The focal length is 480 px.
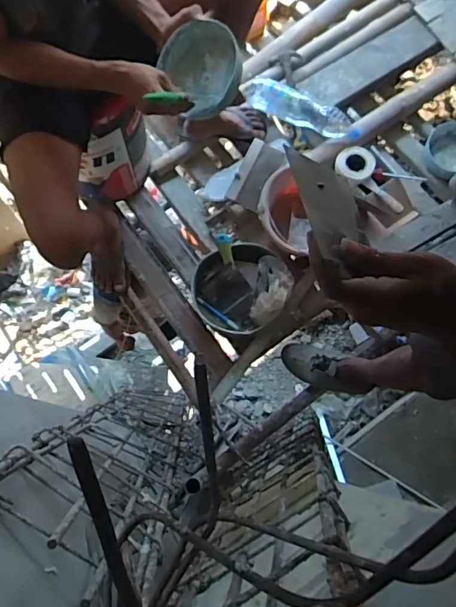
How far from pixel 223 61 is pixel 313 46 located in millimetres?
677

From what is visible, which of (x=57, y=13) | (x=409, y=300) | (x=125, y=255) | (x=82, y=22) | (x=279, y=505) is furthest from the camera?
(x=125, y=255)

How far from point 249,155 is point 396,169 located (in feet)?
1.410

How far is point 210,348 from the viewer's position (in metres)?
1.340

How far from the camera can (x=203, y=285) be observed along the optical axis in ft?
4.380

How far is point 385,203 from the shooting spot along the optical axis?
1.351 meters

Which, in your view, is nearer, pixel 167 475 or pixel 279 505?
pixel 279 505

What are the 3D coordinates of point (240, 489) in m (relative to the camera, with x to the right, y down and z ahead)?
(0.035, 0.528, 1.362)

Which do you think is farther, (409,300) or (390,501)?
(390,501)

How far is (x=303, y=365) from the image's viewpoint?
128.0 centimetres

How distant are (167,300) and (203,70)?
0.621m

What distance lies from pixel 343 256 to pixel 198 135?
1143 mm

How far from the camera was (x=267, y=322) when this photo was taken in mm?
1284

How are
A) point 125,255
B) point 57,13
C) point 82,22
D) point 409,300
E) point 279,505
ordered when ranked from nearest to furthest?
1. point 409,300
2. point 57,13
3. point 82,22
4. point 279,505
5. point 125,255

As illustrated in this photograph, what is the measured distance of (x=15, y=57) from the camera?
0.883m

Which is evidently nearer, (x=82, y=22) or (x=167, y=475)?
(x=82, y=22)

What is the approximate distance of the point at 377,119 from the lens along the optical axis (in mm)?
1415

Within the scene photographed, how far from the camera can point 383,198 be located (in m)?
1.354

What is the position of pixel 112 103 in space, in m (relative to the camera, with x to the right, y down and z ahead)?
(-0.256, -0.447, 1.068)

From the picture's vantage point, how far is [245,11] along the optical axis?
3.631 ft

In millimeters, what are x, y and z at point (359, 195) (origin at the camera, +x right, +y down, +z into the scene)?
(371, -303, 1346)

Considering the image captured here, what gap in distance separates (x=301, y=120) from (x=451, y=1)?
25.53 inches

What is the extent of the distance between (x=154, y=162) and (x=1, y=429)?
0.838 meters
